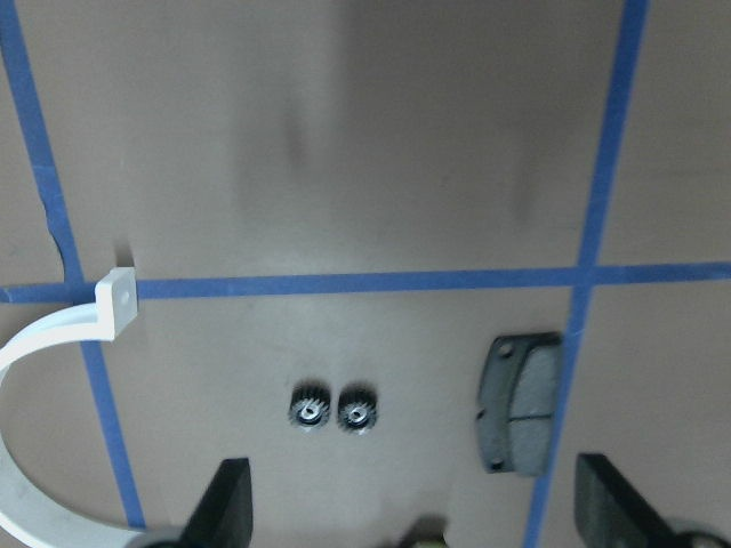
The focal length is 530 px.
How far to the side of the end effector does the small black gear at [308, 408] lie?

4.5 cm left

Forward distance along the gripper's pointing direction, fingertips to the small black gear at [308, 408]?

roughly 11.6 cm

